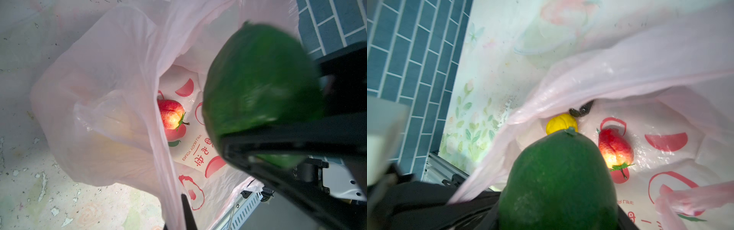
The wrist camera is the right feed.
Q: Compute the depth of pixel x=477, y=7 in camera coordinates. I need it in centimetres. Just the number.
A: 55.1
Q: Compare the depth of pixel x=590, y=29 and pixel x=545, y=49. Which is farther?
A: pixel x=545, y=49
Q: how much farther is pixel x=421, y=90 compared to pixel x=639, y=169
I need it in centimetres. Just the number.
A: 26.0
